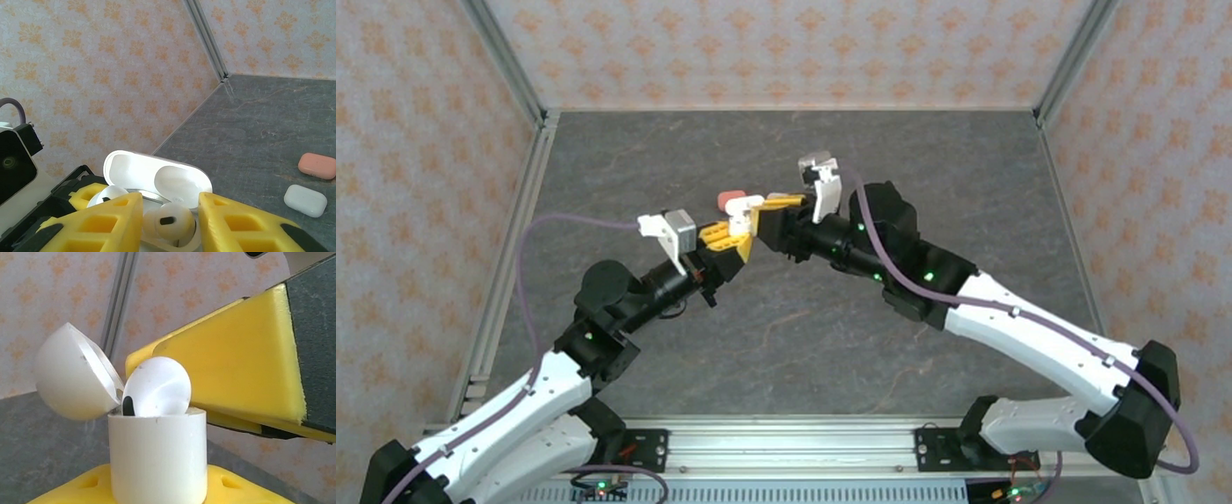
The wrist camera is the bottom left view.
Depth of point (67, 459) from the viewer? 58.8 cm
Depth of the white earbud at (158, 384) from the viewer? 7.5 cm
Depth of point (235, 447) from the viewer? 82.4 cm
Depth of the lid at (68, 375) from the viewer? 8.9 cm
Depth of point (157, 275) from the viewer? 85.6 cm
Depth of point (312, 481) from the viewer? 74.7 cm
